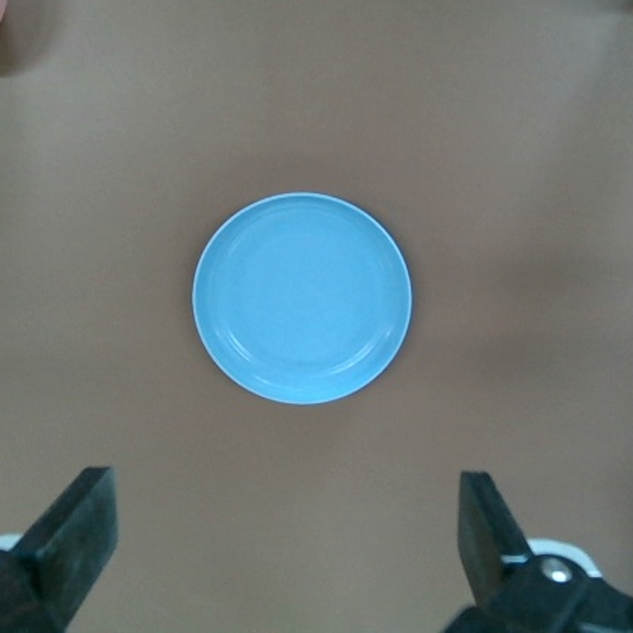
[request] how far r the fingers from the blue plate at <302, 289>
Answer in cm. Digits only.
[reply] 38.6
